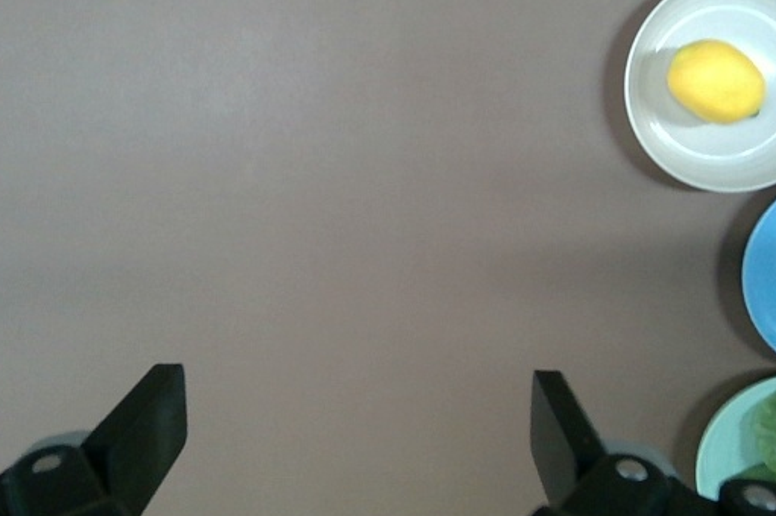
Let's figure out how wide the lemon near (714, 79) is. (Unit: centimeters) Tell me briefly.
The real width of the lemon near (714, 79) is roughly 8.2 centimeters.

